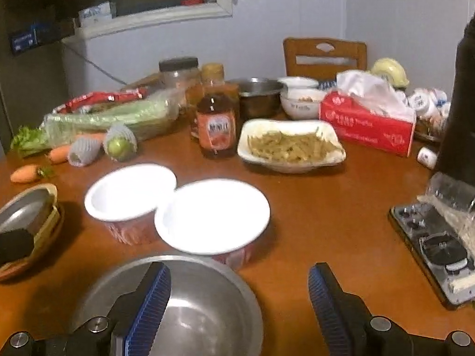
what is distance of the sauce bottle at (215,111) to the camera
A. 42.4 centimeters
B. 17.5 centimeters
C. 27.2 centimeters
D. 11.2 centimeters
A
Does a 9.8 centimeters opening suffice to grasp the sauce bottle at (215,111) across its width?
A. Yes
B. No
A
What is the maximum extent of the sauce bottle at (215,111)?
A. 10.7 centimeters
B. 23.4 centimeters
A
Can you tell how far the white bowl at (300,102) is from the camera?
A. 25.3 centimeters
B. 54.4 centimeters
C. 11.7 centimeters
B
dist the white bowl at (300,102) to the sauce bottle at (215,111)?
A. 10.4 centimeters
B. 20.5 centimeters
B
